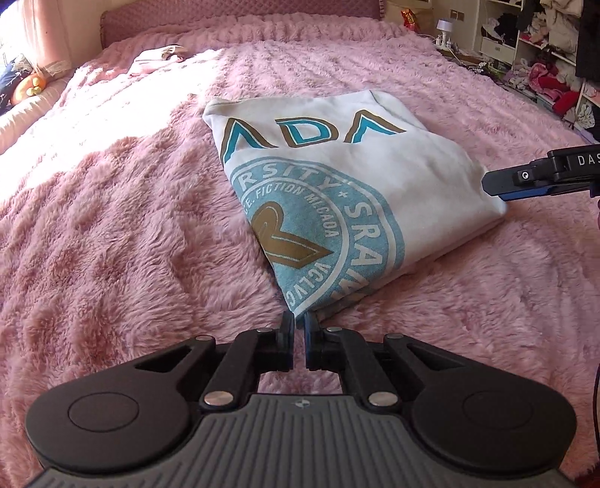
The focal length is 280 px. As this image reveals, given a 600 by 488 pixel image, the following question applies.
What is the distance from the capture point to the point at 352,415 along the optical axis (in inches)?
2.21

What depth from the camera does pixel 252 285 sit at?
0.670ft

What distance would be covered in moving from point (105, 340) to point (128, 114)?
1.829 feet

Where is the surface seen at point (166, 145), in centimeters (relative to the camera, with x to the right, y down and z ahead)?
(-19.4, -15.2, 35.6)

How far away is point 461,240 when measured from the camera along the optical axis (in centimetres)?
21.6

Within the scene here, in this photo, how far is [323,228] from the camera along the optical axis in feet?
0.656

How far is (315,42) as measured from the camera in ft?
3.626

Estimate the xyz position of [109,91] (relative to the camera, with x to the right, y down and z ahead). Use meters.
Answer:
(-0.731, -0.609, 0.764)

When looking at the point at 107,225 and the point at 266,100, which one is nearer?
the point at 107,225

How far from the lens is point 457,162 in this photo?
0.246 metres

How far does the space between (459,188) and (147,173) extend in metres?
0.353

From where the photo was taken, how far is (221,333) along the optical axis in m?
0.179

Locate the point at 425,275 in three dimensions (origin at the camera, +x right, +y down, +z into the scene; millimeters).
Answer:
(100, 21, 208)

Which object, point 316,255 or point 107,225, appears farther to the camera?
point 107,225

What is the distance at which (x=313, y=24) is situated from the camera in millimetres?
1288

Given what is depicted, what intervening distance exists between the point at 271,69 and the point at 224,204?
602 millimetres

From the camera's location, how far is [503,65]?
65.17 inches

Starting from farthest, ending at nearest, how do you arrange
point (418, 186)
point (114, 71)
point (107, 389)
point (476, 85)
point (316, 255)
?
point (114, 71), point (476, 85), point (418, 186), point (316, 255), point (107, 389)

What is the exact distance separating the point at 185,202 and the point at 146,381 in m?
0.235

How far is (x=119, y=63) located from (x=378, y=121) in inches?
61.14

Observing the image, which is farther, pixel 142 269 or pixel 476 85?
pixel 476 85

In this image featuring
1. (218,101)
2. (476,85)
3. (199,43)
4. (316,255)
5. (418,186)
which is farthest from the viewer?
(199,43)

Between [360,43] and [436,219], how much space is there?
130.2cm
